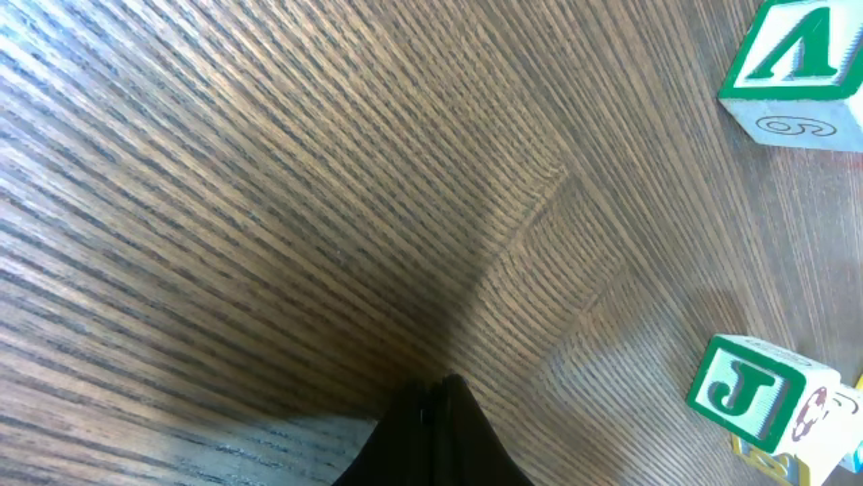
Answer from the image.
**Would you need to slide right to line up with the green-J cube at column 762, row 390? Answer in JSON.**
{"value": true}

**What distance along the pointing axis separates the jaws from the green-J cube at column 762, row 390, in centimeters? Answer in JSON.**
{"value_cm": 3.7}

